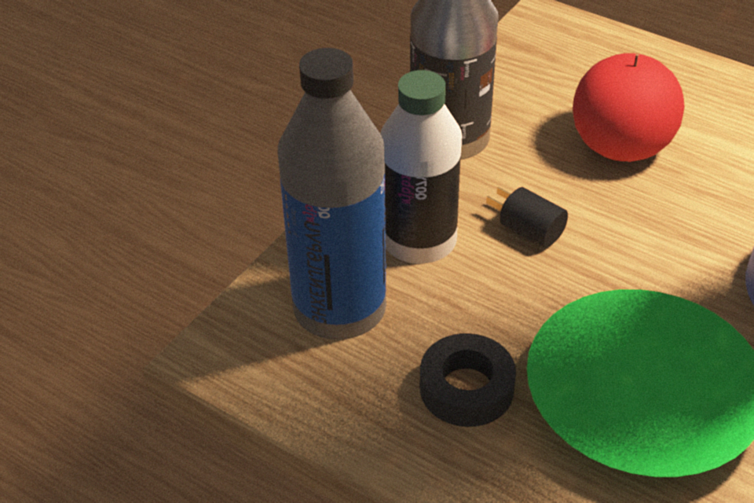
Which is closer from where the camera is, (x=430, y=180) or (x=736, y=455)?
(x=736, y=455)

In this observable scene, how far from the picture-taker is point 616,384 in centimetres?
73.2

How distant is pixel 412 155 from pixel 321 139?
0.103m

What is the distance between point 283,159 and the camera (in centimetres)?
67.8

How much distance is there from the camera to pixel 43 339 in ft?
6.582

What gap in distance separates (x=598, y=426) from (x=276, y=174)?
164.4cm

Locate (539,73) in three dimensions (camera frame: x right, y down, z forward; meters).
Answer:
(0.136, -0.148, 0.968)

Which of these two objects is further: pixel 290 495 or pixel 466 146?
pixel 290 495

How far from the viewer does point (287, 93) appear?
8.146 feet

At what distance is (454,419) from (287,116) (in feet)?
5.815

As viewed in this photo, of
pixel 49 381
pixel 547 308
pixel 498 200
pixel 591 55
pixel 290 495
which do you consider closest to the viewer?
pixel 547 308

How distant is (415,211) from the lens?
0.779m

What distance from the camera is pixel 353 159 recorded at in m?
0.667

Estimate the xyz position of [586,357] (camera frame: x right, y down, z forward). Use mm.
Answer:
(134, 68, 746)

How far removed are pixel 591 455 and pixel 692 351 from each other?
11.8 cm

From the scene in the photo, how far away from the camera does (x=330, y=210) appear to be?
683 millimetres

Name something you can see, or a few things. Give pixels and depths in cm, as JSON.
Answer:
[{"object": "plate", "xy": [645, 382], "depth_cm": 73.3}]

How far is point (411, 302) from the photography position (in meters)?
0.789
